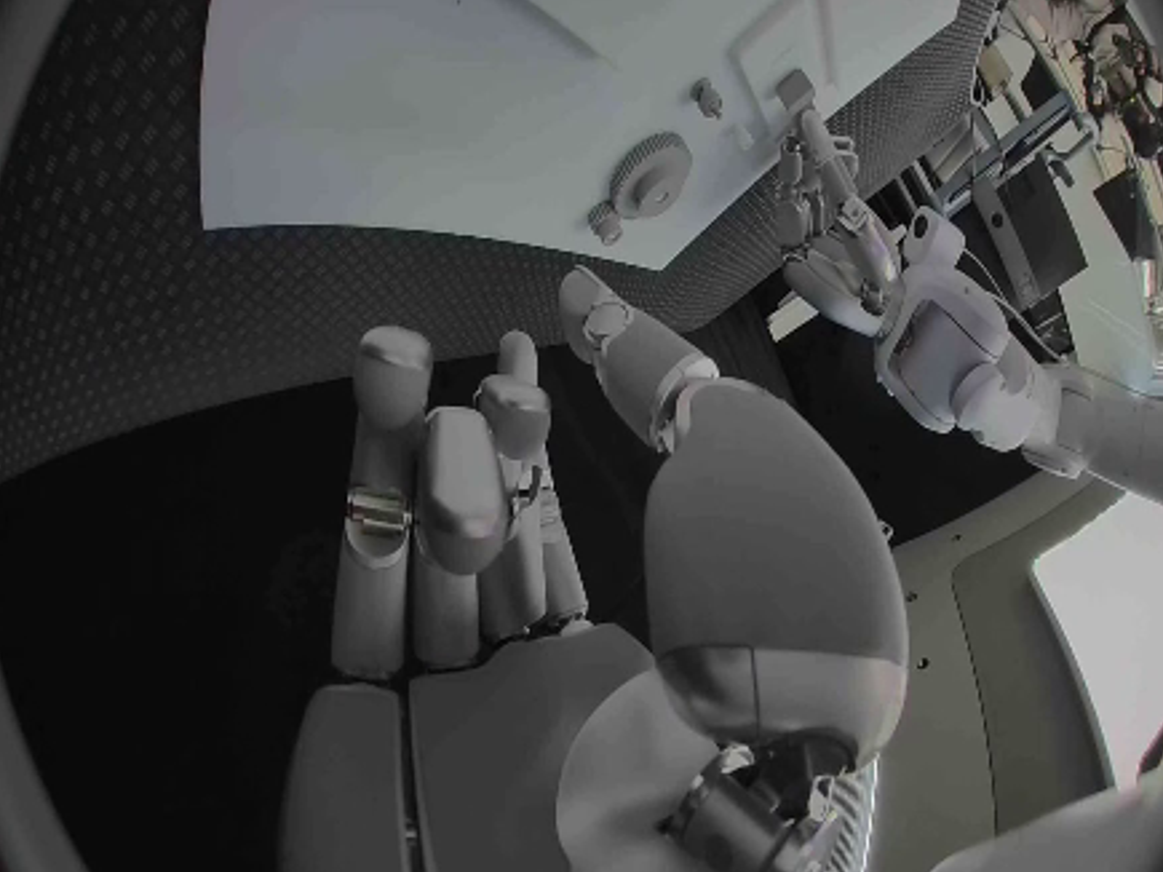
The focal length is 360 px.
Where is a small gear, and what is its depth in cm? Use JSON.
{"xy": [653, 175], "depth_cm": 20.6}
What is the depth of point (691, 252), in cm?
39.5
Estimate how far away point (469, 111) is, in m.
0.127
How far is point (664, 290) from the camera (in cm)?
46.2
